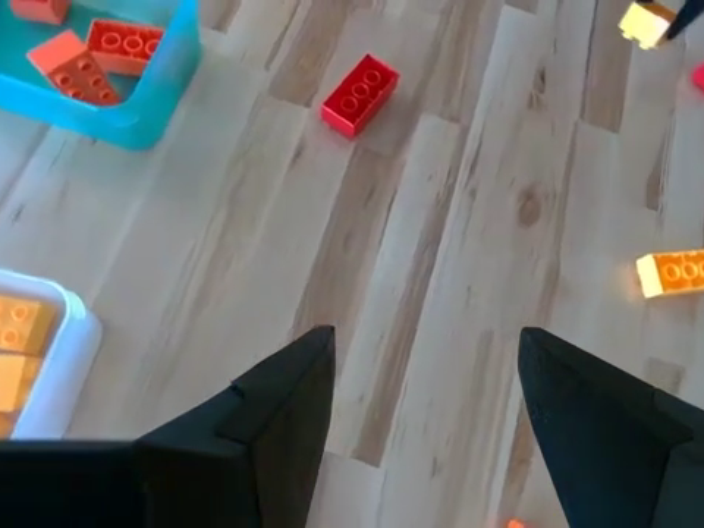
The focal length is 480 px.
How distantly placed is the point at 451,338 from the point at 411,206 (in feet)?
0.356

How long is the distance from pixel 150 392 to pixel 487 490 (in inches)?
9.44

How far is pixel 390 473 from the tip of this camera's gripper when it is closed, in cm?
24.6

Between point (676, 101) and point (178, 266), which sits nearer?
point (178, 266)

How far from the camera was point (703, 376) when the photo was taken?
0.350 metres

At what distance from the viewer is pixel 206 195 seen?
0.371 meters

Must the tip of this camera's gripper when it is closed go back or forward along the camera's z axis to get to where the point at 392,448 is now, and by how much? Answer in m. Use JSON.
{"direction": "forward", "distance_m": 0.218}

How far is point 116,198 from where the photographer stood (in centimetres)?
36.6

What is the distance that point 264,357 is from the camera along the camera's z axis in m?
0.339

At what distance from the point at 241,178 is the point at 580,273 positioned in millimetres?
279

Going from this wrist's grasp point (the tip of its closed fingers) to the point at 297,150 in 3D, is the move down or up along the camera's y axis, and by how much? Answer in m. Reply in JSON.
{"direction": "up", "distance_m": 0.111}

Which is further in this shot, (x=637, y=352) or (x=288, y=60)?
(x=288, y=60)

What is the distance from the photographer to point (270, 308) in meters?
0.349

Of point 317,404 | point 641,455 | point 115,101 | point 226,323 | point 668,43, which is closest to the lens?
point 641,455

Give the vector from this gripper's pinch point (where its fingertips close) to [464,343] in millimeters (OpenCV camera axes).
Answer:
(65, 40, 240)

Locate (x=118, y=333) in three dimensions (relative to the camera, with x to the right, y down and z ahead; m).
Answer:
(-0.160, 0.048, 0.339)

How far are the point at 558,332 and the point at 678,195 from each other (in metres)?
0.175

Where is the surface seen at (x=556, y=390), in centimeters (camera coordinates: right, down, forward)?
(3.8, 2.4, 8.5)

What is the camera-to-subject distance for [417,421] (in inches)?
13.06

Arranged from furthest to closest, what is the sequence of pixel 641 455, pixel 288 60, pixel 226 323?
pixel 288 60 > pixel 226 323 > pixel 641 455

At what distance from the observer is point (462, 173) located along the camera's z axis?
0.389 metres

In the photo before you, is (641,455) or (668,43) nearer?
(641,455)

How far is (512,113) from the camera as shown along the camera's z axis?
409 millimetres

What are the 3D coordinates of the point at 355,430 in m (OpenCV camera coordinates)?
(0.003, 0.115, 0.328)

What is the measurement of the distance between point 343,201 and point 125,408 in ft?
0.689

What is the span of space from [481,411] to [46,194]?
35.4 cm

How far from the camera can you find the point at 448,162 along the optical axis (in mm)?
391
